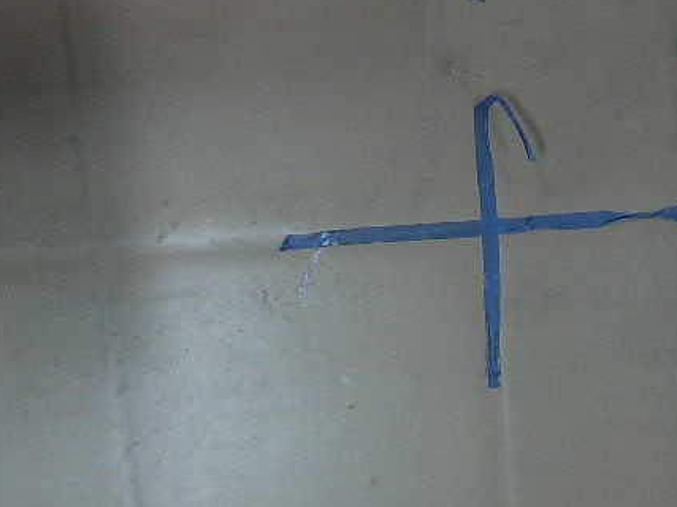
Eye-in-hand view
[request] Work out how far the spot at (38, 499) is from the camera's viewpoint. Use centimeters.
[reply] ~51.3 centimeters
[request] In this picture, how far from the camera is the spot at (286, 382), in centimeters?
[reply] ~47.9 centimeters
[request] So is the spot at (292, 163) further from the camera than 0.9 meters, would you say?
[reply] no
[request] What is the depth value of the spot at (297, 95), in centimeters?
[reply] ~46.1 centimeters
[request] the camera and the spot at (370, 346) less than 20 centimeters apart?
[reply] no
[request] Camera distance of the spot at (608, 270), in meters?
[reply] ~0.442 meters
